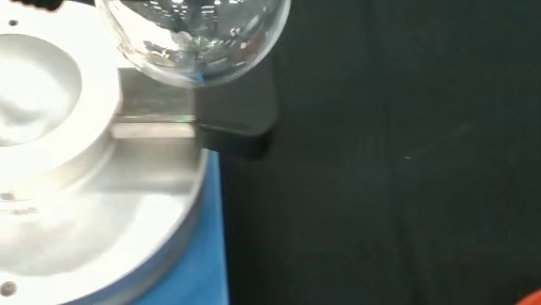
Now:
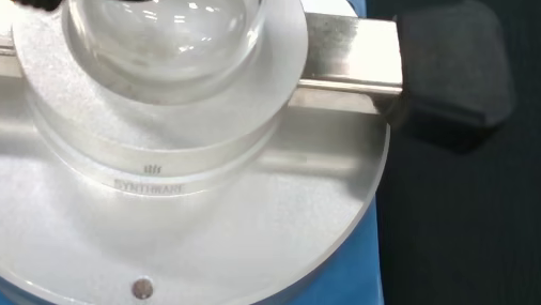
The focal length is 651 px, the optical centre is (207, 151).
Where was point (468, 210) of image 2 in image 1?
[328, 214]
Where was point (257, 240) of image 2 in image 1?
[101, 242]
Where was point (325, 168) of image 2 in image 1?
[156, 182]
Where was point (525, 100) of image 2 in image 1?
[373, 118]
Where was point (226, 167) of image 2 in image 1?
[71, 189]
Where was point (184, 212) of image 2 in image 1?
[42, 228]
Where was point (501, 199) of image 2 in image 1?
[356, 202]
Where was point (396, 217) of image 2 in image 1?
[266, 227]
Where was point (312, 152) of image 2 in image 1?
[145, 171]
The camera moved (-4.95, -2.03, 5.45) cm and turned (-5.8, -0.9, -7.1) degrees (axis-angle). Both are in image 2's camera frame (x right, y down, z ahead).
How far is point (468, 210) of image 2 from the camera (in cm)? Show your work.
In image 1: (328, 214)
Lens distortion: small
Corrected for the turn = (328, 214) rotated by (5.8, 0.9, 7.1) degrees = (333, 163)
Shift in x = 333 − 468 = -135 px
Pixels from centre = 333 − 207 = 126 px
Depth = (focal length × move right − pixels from centre × move ahead) / shift = (651 × (-4.95) − 126 × 5.45) / (-135) = (-3222.45 − 686.7) / (-135) = -3909.15 / (-135) = 29.0 cm
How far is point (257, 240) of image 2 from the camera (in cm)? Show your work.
In image 1: (101, 242)
Lens distortion: small
Corrected for the turn = (101, 242) rotated by (5.8, 0.9, 7.1) degrees = (106, 163)
Shift in x = 106 − 257 = -151 px
Pixels from centre = 106 − 207 = -101 px
Depth = (focal length × move right − pixels from centre × move ahead) / shift = (651 × (-4.95) − (-101) × 5.45) / (-151) = (-3222.45 − (-550.45)) / (-151) = -2672 / (-151) = 17.7 cm
